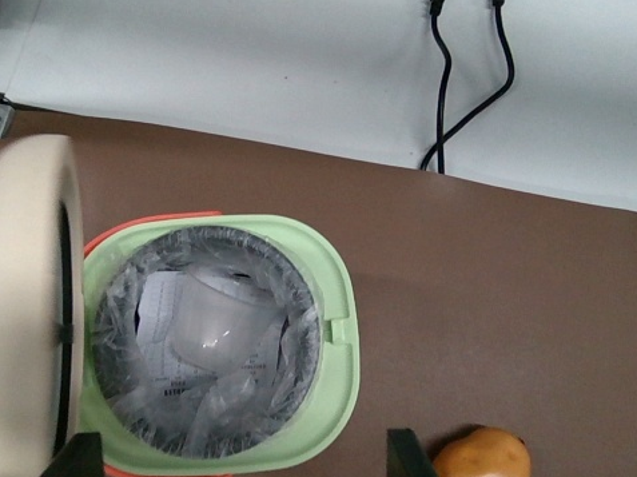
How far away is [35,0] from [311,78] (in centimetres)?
32.6

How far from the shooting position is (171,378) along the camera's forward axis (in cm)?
29.7

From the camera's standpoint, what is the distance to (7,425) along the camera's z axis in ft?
0.61

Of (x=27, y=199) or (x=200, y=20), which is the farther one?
(x=200, y=20)

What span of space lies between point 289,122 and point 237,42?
0.11 meters

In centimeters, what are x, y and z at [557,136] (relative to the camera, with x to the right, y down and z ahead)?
(24.3, -10.3, 54.3)

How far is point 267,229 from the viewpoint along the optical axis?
31.8cm

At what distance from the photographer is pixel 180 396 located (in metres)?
0.30

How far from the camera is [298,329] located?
0.994 feet

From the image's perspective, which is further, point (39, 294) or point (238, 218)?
point (238, 218)

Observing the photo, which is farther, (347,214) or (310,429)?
(347,214)

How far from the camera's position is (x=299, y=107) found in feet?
1.77

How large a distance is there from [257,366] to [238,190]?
243 millimetres

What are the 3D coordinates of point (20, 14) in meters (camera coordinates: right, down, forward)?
(-0.333, -0.252, 0.556)

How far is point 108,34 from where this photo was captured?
55.2 centimetres

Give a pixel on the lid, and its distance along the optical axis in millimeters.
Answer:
[16, 332], 191 millimeters

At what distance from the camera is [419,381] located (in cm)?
47.5

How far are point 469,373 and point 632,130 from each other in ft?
1.00
